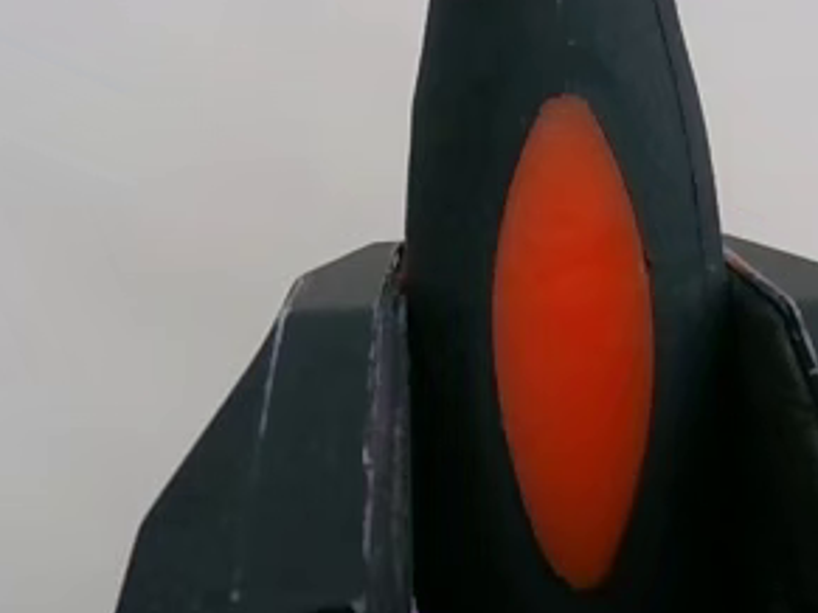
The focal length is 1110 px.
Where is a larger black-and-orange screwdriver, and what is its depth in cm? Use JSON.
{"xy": [563, 243], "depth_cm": 7.6}
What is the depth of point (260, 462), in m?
0.063
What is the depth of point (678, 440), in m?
0.074
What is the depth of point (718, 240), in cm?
7.8
